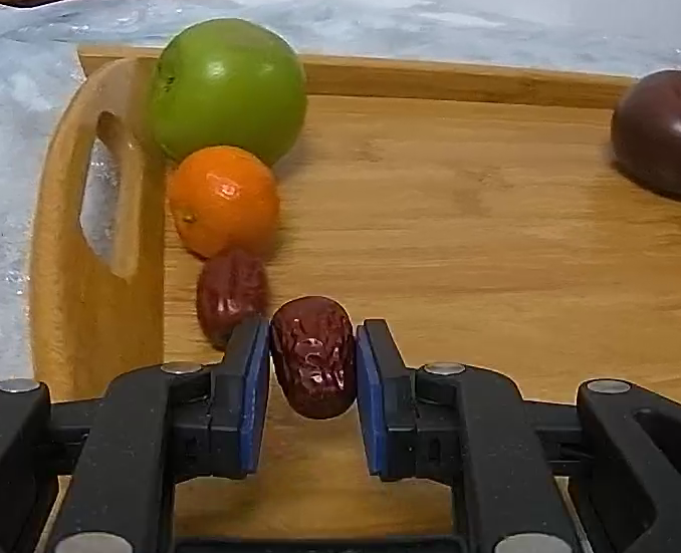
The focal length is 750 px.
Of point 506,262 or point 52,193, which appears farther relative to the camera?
point 506,262

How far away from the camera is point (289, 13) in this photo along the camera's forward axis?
50.5cm

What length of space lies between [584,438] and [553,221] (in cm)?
20.0

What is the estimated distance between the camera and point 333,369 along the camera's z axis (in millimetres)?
149

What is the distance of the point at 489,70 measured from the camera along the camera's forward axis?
0.369 m

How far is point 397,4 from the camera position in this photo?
660mm

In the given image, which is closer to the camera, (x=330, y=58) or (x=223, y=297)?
(x=223, y=297)

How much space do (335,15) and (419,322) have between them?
352 mm

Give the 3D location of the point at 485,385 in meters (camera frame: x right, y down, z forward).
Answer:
(0.021, 0.016, 0.106)

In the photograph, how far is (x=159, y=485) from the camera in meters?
0.077

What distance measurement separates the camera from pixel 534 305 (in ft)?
0.793

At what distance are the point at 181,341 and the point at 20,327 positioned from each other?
50mm

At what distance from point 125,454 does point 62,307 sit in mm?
99

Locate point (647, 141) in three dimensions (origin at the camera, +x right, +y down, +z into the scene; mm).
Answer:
(134, -55, 304)

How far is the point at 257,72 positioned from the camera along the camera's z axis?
25.1 cm

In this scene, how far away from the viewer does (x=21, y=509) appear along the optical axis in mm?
83

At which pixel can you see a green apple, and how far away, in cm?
[226, 90], 24.7 cm

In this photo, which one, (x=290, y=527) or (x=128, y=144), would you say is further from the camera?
(x=128, y=144)
